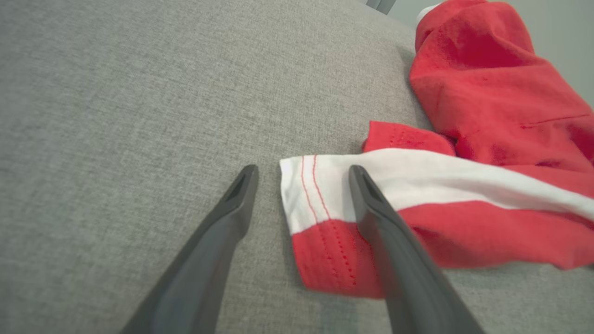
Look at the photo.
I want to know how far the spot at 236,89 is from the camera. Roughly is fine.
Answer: 5 in
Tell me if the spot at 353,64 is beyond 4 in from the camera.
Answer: yes
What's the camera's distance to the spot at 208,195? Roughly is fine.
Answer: 4 in
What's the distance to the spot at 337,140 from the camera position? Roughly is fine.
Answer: 5 in
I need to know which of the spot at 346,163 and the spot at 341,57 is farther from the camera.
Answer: the spot at 341,57
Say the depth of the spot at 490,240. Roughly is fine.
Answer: 3 in
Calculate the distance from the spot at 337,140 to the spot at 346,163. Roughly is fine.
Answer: 1 in
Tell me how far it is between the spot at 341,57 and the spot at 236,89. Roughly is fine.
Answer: 4 in
